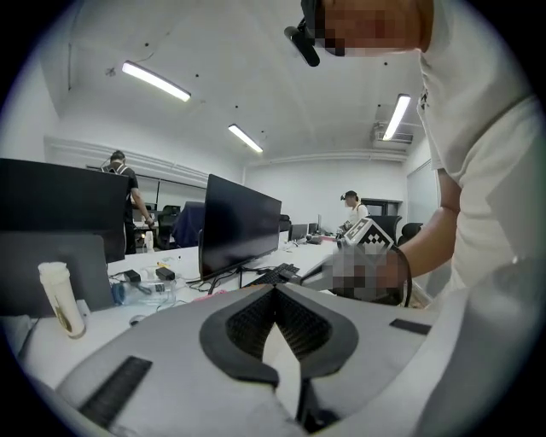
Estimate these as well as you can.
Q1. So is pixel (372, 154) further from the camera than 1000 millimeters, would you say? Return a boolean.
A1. True

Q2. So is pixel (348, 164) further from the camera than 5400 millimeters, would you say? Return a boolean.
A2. False

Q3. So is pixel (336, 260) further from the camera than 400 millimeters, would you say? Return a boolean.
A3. False

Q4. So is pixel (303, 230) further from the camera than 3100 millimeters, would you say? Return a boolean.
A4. False

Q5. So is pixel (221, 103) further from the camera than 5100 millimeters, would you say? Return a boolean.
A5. False

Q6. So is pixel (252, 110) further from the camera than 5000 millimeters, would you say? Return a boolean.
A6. False

